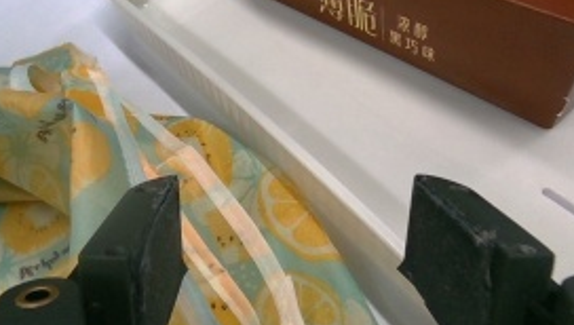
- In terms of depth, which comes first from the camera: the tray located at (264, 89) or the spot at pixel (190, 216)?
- the spot at pixel (190, 216)
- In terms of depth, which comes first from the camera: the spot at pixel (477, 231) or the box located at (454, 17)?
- the spot at pixel (477, 231)
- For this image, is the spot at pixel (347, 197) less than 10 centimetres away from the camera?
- nope
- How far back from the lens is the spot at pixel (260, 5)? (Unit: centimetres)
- 27.5 centimetres
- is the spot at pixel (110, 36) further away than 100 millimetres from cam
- yep
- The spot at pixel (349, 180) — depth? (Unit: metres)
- 0.198 metres
